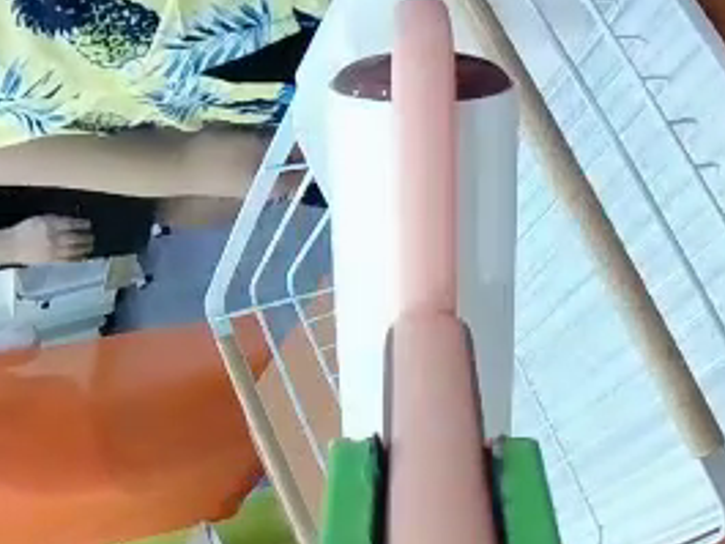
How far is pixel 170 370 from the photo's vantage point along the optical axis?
2.334 metres

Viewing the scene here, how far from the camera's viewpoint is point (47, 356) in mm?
2302

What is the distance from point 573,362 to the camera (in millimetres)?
620

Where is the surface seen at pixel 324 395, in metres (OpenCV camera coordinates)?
(-0.039, 0.123, 0.998)

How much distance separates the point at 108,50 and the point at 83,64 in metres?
0.017

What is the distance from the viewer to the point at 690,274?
0.386m

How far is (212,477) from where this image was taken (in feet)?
7.731

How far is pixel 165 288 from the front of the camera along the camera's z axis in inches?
173.30

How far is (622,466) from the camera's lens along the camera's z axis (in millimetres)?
592

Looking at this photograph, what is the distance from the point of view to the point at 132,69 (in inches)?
24.06

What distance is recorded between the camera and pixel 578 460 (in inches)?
25.00

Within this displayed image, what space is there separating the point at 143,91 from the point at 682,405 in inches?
16.29

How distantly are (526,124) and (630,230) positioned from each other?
76mm

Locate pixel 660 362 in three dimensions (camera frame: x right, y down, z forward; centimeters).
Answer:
(11.0, 3.4, 35.8)

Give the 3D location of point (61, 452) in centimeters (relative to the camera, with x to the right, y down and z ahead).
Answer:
(-67.5, 40.1, 214.5)
